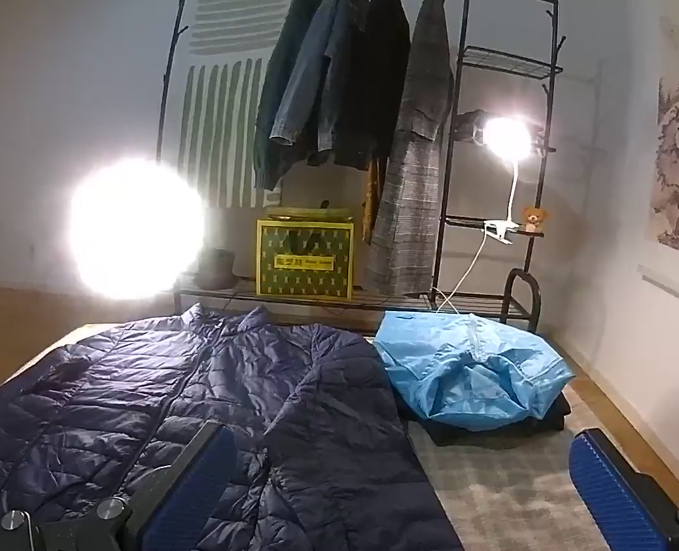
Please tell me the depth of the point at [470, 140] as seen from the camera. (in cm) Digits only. 124.1
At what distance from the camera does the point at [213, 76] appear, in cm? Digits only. 125.4
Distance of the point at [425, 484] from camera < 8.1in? no
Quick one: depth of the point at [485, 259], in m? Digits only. 1.769
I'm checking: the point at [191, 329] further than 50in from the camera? no
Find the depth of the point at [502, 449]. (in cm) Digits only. 53.0
